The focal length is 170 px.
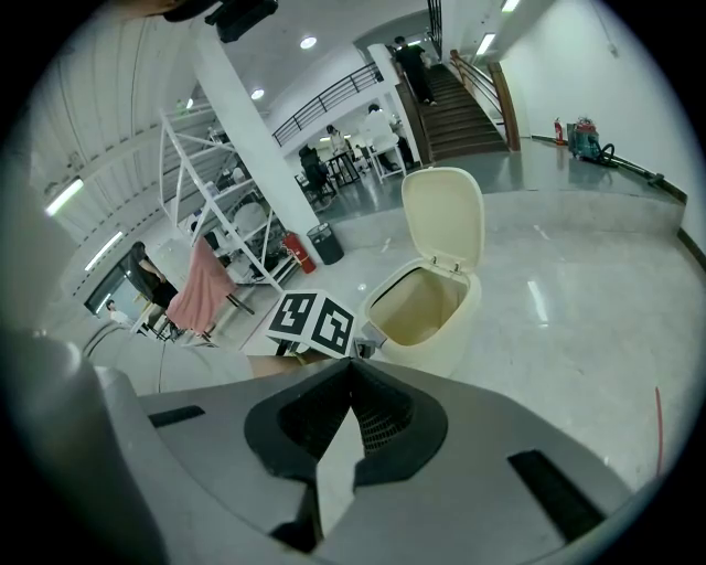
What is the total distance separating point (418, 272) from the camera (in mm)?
455

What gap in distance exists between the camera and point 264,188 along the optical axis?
1.246 metres

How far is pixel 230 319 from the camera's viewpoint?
63.20 inches

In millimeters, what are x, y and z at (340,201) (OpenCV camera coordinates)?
(-191, -1113, 2251)

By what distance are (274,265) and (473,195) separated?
1724 mm

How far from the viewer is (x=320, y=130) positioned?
524.5cm

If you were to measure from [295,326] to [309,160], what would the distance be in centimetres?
338.3

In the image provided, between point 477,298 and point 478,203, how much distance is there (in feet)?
0.616

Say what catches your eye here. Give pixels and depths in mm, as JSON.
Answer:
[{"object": "bin", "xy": [425, 332], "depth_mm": 638}]

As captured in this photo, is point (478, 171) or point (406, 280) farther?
point (478, 171)

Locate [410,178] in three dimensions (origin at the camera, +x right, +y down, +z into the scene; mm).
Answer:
(119, -209, 305)

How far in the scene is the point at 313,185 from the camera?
9.396 feet

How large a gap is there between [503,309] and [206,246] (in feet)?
6.854

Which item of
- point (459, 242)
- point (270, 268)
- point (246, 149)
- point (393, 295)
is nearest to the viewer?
point (459, 242)

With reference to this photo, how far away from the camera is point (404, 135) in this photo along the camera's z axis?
6.729 feet

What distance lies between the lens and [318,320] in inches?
6.55

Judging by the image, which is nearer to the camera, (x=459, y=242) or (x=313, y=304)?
(x=313, y=304)

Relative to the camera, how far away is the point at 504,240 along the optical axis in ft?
2.703
